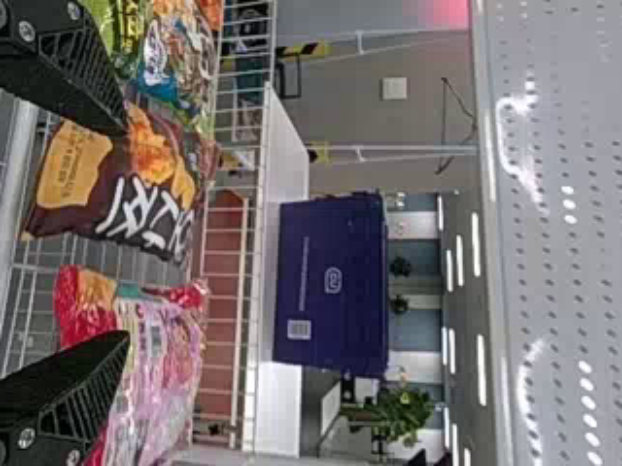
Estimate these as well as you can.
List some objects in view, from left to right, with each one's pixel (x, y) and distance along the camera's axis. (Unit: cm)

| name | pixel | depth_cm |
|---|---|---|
| colorful snack bag | [144, 189] | 33.3 |
| colorful snack bag | [150, 418] | 32.6 |
| colorful snack bag | [179, 53] | 41.8 |
| blue plastic crate | [331, 292] | 123.6 |
| green potted plant | [399, 412] | 794.0 |

